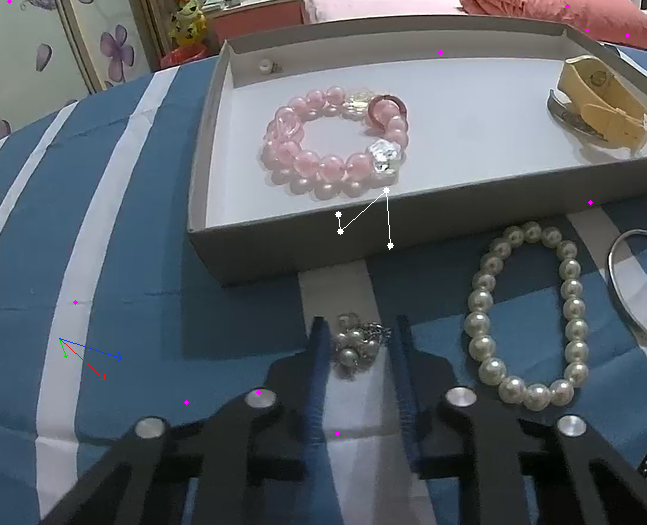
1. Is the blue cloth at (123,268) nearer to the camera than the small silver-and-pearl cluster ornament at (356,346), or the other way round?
The small silver-and-pearl cluster ornament.
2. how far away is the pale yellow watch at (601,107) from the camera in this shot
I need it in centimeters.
15.9 cm.
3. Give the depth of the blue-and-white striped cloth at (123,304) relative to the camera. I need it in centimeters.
15.2 cm.
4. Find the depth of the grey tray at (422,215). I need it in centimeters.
13.1 cm.
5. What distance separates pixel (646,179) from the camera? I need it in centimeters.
13.7 cm.
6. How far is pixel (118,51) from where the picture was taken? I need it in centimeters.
129.9 cm.
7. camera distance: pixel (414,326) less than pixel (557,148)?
Yes.
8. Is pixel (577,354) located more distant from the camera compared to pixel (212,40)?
No.
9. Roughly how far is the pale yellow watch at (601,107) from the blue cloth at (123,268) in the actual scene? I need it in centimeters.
28.3 cm.
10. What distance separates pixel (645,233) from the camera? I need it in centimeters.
13.6 cm.
